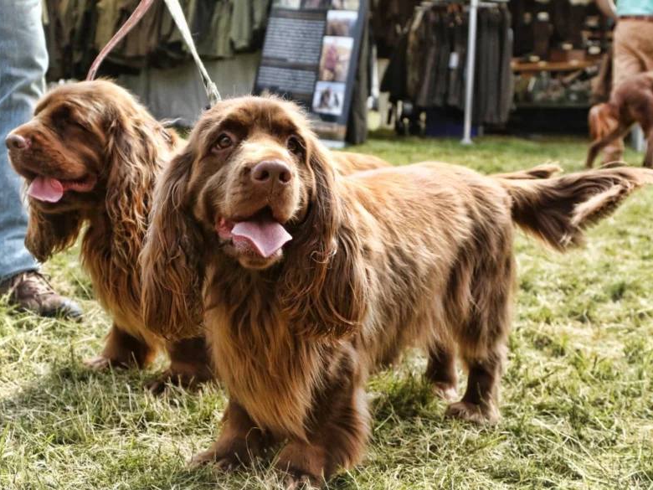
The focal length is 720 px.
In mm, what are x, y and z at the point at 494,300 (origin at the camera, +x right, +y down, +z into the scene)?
(598, 197, 2571)

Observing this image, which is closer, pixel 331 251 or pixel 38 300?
pixel 331 251

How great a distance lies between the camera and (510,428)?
234cm

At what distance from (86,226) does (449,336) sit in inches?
53.6

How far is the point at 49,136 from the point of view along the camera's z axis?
2.32 meters

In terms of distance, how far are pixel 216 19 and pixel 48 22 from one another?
7.82 feet

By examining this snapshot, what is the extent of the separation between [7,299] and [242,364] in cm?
169

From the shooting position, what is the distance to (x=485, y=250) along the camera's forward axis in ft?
8.20

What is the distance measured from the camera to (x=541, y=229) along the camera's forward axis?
273cm

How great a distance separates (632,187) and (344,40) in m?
6.34

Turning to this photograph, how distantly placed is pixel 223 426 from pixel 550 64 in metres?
11.3

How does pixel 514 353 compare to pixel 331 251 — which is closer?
pixel 331 251

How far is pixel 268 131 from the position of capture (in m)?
1.83

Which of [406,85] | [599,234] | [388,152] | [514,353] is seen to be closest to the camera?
[514,353]

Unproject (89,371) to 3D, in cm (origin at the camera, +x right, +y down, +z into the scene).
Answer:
(-87, 47, 267)

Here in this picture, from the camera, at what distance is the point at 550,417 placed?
243 centimetres

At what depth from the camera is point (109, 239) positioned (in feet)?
8.20

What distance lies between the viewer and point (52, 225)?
8.52ft

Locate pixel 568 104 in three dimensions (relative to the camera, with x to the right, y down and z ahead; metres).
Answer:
(4.24, -2.46, 12.60)

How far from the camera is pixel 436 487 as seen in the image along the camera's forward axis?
194 cm

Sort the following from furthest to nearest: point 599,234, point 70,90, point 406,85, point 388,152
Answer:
point 406,85, point 388,152, point 599,234, point 70,90

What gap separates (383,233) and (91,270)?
1.08 metres
